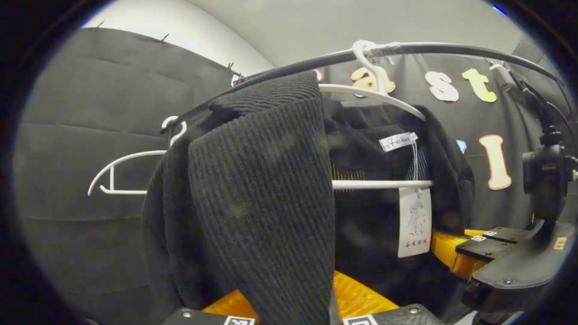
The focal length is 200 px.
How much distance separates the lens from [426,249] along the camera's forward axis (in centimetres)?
16.0

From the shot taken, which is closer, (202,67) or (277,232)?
(277,232)

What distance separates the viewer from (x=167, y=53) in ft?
2.799

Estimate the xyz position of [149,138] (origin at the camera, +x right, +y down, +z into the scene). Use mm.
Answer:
(-657, -142, 726)

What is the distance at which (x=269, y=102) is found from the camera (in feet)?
0.366

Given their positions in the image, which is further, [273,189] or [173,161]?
[173,161]

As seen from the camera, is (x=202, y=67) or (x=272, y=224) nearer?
(x=272, y=224)

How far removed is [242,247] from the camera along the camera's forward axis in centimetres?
7.5

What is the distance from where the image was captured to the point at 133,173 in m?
0.627

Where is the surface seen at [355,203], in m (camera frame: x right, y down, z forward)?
(0.068, 0.048, 0.185)

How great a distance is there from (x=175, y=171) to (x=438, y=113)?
103.3 centimetres

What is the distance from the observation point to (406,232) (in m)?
0.172

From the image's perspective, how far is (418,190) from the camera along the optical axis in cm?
17.7

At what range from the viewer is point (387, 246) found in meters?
0.173

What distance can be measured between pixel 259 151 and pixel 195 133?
64 mm

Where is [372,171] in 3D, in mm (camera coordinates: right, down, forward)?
(86, 10, 185)

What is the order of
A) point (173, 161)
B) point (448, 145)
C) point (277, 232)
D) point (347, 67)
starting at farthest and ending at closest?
point (347, 67) > point (448, 145) > point (173, 161) > point (277, 232)

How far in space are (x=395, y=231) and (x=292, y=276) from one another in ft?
0.513

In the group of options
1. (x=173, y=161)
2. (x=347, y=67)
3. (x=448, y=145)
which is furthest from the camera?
(x=347, y=67)

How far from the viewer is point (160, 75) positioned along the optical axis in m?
0.813

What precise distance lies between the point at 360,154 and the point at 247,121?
5.07 inches

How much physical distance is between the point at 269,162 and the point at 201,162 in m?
0.034

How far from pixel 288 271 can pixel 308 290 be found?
0.049 feet
